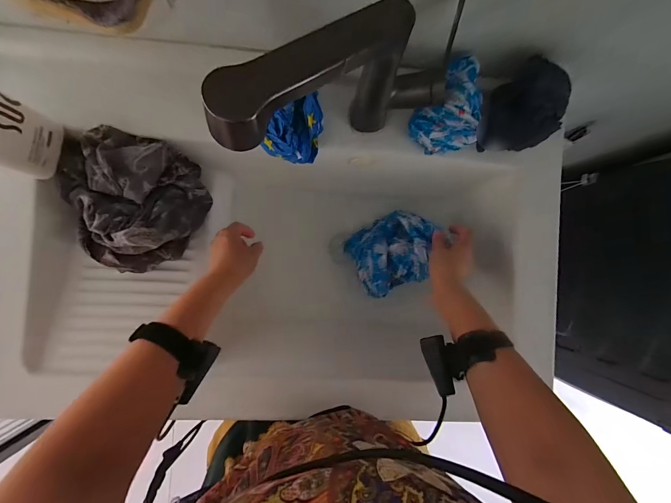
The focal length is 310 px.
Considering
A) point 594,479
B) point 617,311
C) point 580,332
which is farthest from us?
point 580,332

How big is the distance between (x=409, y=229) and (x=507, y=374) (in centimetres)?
27.6

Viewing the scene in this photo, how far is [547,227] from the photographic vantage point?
46.1 cm

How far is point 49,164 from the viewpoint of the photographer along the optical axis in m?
0.396

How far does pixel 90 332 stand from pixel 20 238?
0.160 m

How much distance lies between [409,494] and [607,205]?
0.877 meters

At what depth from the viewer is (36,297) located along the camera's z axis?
0.413 metres

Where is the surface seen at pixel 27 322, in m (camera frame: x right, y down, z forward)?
(-0.402, 0.092, 0.402)

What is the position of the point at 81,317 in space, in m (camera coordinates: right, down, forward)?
(-0.379, 0.098, 0.458)

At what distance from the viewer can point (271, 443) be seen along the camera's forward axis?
0.334m

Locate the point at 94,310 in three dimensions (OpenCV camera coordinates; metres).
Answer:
(-0.371, 0.091, 0.474)

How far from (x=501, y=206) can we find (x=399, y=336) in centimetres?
30.7

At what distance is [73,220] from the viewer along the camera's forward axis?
0.452 meters

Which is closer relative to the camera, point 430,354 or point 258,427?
point 430,354

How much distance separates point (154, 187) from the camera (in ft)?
1.399

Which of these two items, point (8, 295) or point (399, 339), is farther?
point (399, 339)

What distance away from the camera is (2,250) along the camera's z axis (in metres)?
0.400

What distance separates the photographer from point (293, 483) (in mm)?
231

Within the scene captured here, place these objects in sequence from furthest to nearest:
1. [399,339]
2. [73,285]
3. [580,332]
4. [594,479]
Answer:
[580,332], [399,339], [73,285], [594,479]

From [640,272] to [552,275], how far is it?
38.2 cm

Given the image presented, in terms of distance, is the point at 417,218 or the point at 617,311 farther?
the point at 617,311

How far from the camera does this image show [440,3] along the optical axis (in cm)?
32.3

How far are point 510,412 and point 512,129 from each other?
36.8 cm
